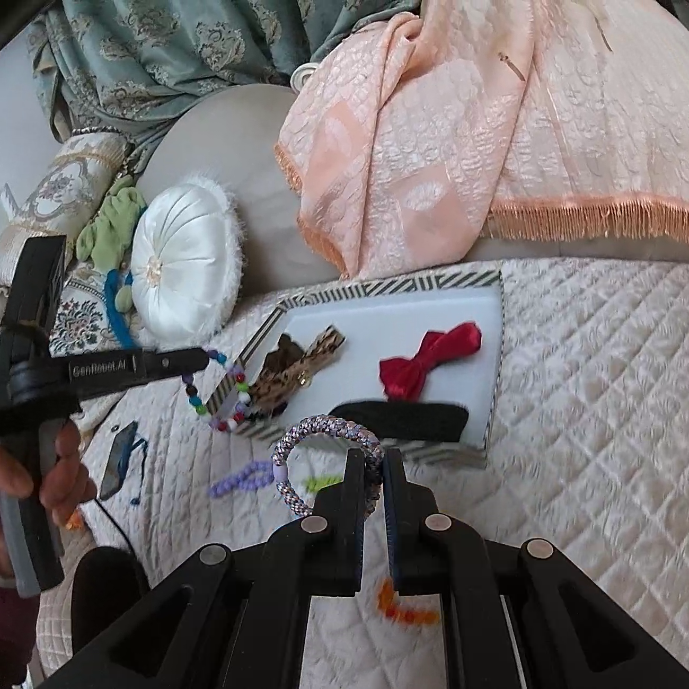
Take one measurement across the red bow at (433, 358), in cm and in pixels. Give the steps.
Physical size ≈ 10.5 cm
Opposite edges: (384, 389), (479, 330)
Size in pixels = √((479 − 384)² + (389 − 330)²) = 112 px
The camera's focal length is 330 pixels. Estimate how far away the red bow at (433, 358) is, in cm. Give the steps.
Distance from the camera = focal length × physical size / size in pixels = 330 × 10.5 / 112 = 30.9 cm
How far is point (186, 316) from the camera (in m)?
0.570
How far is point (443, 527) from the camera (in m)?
0.076
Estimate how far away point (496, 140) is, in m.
0.293
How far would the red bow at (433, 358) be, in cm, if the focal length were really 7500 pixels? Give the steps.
Distance from the camera = focal length × physical size / size in pixels = 7500 × 10.5 / 112 = 703.1 cm
